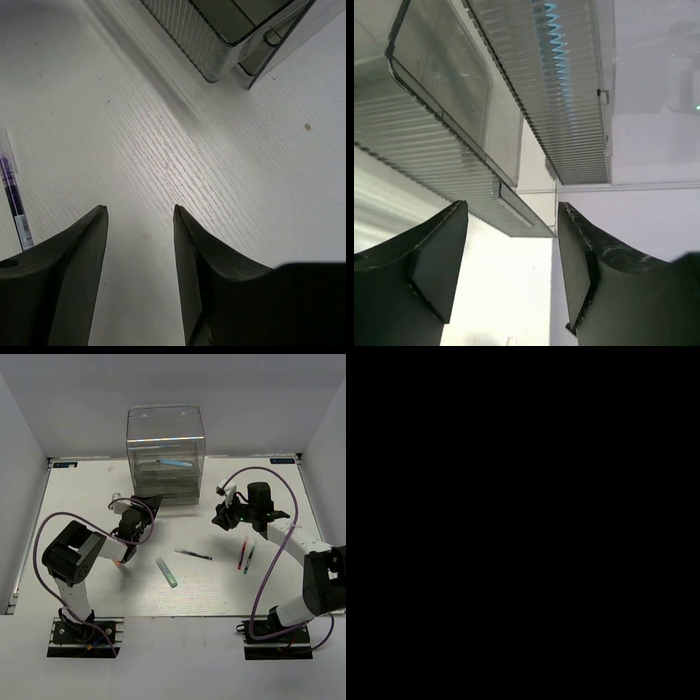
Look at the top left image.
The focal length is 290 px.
Along the tool's pointing axis, how far past the tip is the dark pen located at (13, 195)? -> 6.5 cm.
How far sideways must you move the gripper to be aligned with the dark pen located at (13, 195)? -> Left by 11.6 cm.
